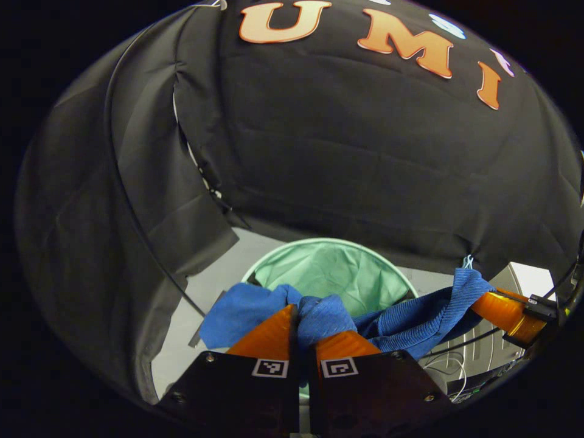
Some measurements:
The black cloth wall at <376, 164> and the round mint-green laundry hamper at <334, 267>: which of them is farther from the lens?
black cloth wall

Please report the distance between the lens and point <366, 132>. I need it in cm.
59.6

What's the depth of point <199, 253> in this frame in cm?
90.9

